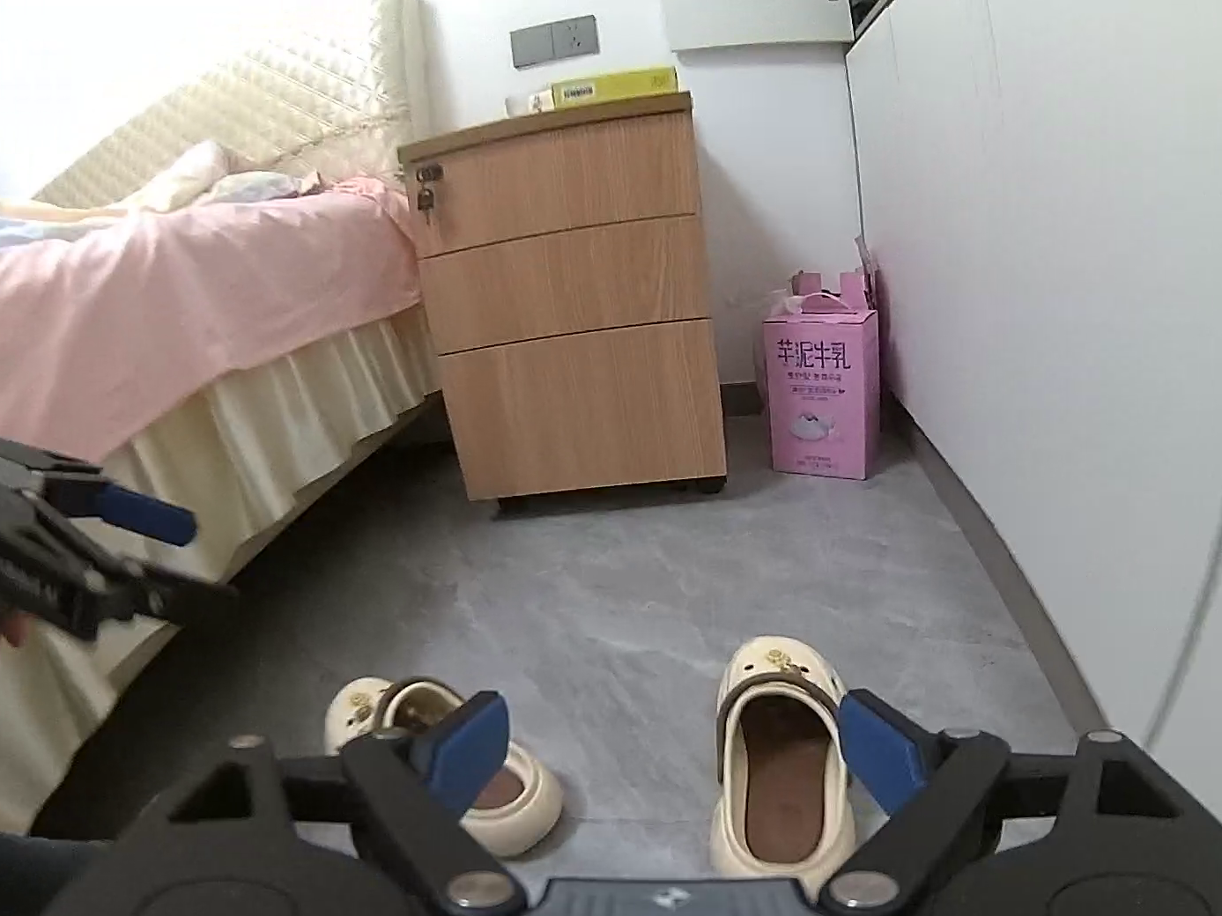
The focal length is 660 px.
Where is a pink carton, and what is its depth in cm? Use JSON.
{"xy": [822, 350], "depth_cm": 91.2}
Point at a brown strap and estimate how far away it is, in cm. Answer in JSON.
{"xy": [773, 676], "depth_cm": 48.7}
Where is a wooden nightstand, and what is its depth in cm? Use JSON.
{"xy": [558, 232], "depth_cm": 78.7}
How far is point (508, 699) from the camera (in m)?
0.628
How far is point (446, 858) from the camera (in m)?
0.062
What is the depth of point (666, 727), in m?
0.570
